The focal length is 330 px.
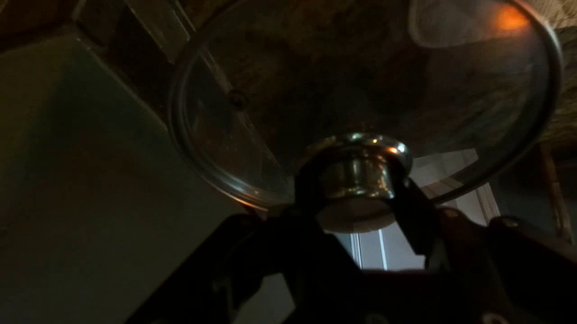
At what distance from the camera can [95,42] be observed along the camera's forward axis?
20.1 cm

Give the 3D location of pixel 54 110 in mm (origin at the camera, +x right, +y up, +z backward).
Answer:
(-131, 29, -182)

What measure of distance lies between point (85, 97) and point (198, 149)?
0.077m

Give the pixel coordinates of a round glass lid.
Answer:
(360, 76)

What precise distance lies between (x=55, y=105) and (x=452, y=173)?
0.776 feet

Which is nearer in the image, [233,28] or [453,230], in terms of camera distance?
[453,230]

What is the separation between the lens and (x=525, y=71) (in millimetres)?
151

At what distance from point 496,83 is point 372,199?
0.270 ft

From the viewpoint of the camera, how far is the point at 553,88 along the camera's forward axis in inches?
6.14

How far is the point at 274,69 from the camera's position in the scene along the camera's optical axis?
153 millimetres

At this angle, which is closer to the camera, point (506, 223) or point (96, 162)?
point (506, 223)

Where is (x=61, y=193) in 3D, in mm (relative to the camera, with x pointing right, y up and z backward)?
(-123, -16, -177)

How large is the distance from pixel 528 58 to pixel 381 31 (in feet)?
0.221

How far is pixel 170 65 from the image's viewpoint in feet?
0.893

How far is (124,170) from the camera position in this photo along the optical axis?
0.224 m

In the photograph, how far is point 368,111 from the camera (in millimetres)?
170

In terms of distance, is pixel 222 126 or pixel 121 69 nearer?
pixel 222 126

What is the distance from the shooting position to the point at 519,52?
143 mm
